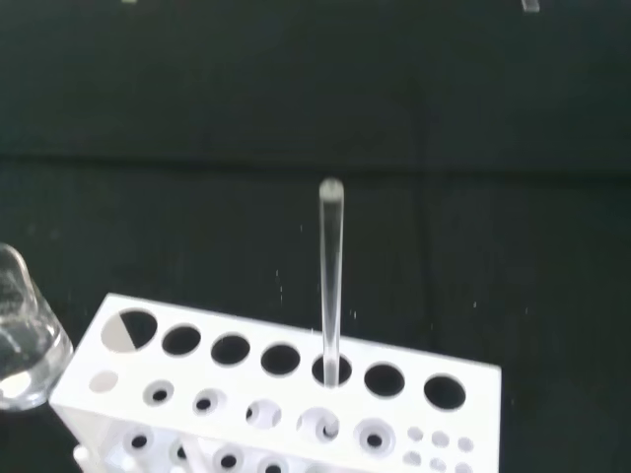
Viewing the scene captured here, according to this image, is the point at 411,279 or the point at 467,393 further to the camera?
the point at 411,279

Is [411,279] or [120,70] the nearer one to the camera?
[411,279]

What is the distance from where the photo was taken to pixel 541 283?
1.550 ft

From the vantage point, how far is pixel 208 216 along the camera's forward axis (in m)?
0.517

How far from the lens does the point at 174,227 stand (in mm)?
509

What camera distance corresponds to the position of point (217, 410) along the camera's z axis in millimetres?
313

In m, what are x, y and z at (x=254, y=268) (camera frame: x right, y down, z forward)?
(-0.051, 0.025, 0.480)

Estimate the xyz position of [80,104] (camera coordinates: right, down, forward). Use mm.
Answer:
(-242, -135, 618)

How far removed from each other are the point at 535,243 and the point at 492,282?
0.059m

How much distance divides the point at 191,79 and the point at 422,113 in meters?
0.248

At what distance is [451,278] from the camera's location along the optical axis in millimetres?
475

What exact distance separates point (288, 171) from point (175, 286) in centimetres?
15.5

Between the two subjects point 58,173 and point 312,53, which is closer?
point 58,173

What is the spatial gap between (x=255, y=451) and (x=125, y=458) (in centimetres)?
7.9

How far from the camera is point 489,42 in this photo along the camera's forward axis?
69.8 centimetres

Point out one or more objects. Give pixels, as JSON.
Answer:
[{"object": "glass rod", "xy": [329, 286]}]

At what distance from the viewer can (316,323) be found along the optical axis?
447mm

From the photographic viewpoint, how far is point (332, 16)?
0.735 meters
